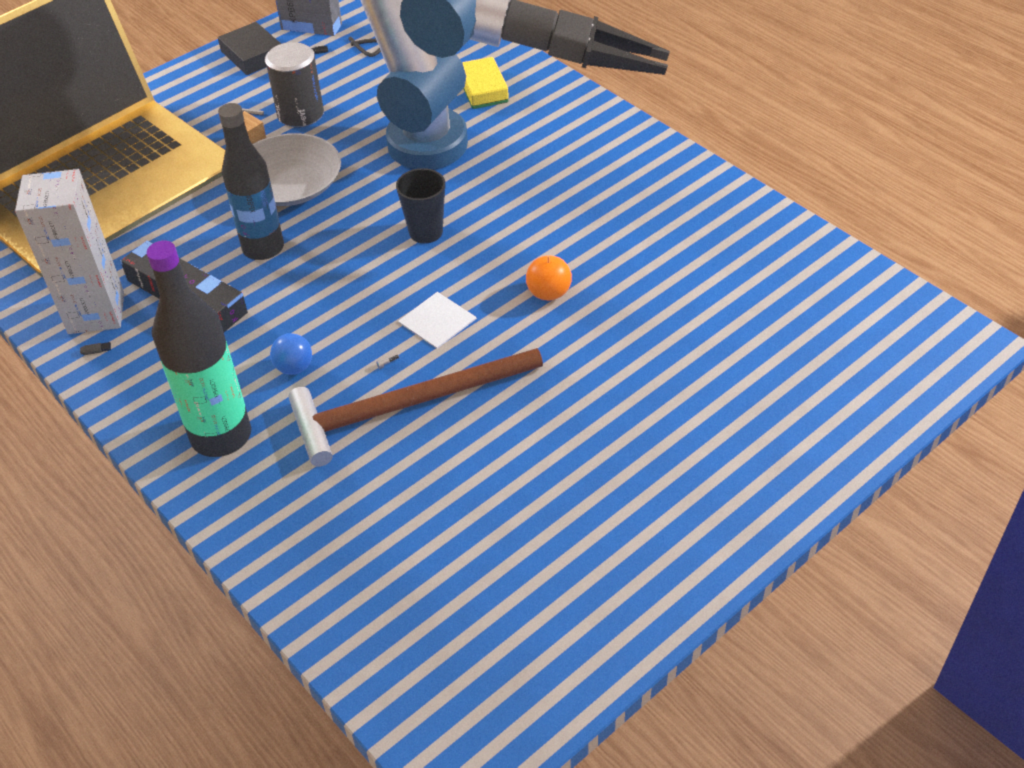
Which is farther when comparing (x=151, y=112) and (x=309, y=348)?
(x=151, y=112)

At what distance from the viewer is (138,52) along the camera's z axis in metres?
3.342

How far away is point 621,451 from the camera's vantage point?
4.873 feet

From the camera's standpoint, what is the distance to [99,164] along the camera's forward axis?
1.870m

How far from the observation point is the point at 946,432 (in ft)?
4.933

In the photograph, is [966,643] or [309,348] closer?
[309,348]

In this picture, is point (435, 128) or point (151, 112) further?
point (151, 112)

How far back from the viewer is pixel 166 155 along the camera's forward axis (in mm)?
1880

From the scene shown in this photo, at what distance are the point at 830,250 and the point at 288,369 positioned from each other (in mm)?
753

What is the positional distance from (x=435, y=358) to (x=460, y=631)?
40.3 cm

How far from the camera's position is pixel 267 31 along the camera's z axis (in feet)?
6.784

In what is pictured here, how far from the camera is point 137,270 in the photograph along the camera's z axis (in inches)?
65.76

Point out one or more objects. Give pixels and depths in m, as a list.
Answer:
- box [70,250]: 1.544 m
- bottle [249,189]: 1.641 m

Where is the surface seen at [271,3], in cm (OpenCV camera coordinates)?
(-67.6, -106.9, 348.6)

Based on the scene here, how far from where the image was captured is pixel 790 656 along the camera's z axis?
2072 millimetres

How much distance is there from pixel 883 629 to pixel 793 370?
74.2 cm

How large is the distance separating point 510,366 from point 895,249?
147.2 cm

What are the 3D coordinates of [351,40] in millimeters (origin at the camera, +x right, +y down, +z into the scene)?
(-269, -577, 2083)
